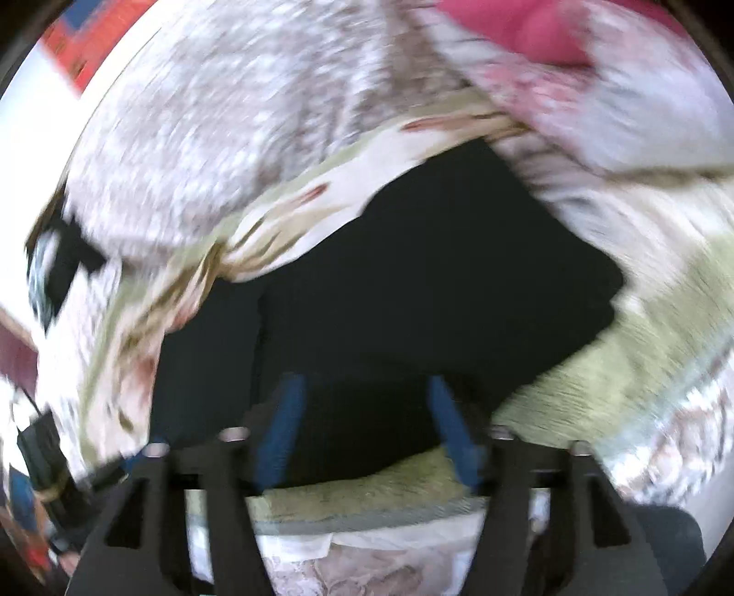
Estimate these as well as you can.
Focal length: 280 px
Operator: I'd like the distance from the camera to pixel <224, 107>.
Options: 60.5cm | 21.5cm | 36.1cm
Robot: 36.1cm
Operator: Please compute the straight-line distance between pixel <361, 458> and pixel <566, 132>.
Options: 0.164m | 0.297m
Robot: 0.297m
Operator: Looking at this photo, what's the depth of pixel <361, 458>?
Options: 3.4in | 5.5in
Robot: 5.5in
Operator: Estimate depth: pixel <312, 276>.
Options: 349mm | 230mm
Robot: 230mm
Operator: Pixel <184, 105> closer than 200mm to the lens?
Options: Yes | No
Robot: No
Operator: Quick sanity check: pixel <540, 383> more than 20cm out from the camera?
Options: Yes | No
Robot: No
